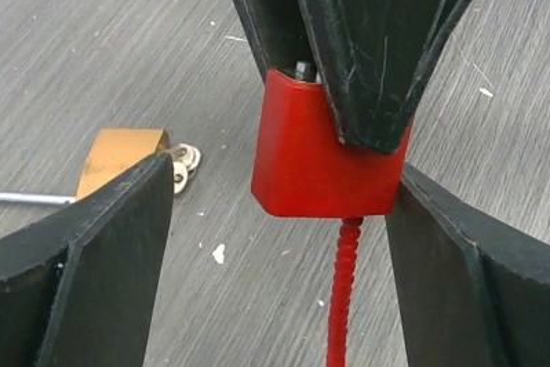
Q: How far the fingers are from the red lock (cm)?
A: roughly 3.5 cm
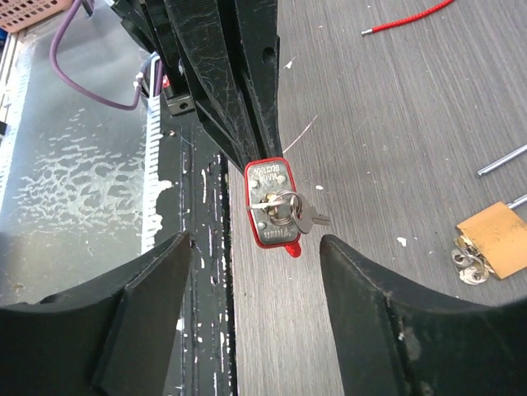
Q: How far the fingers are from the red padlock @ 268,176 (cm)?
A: roughly 4.0 cm
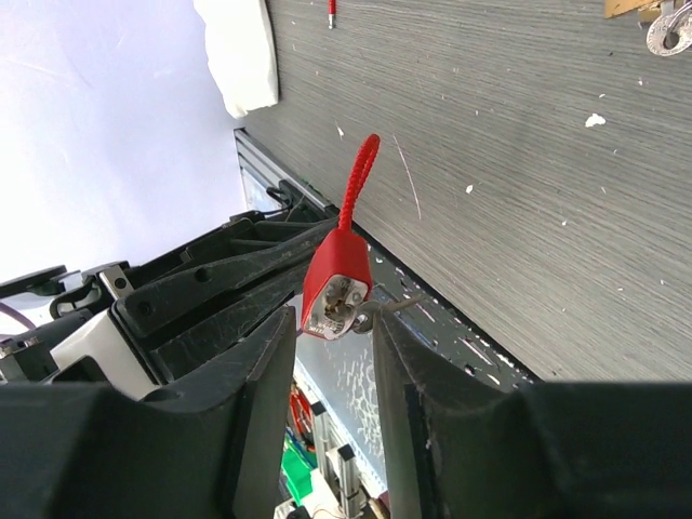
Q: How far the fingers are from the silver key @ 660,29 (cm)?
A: roughly 18.4 cm
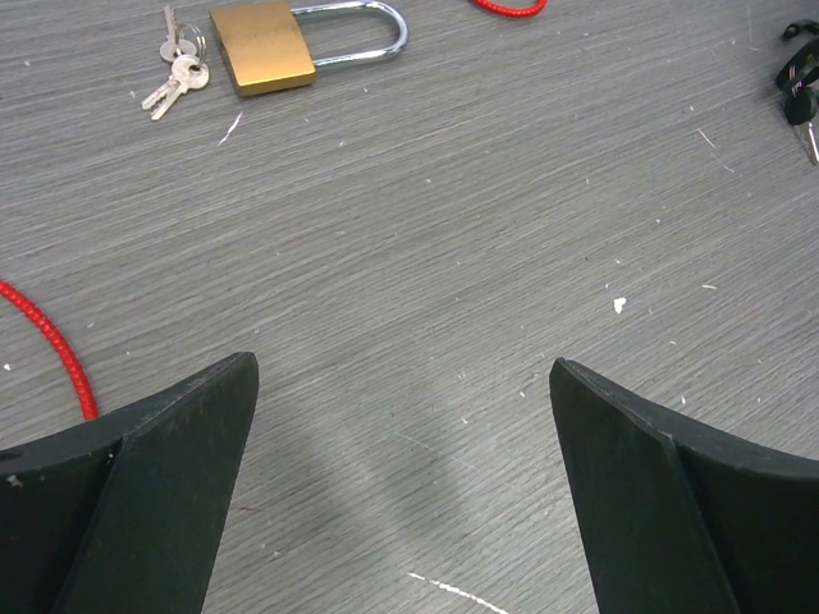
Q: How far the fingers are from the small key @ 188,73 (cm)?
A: roughly 23.4 cm
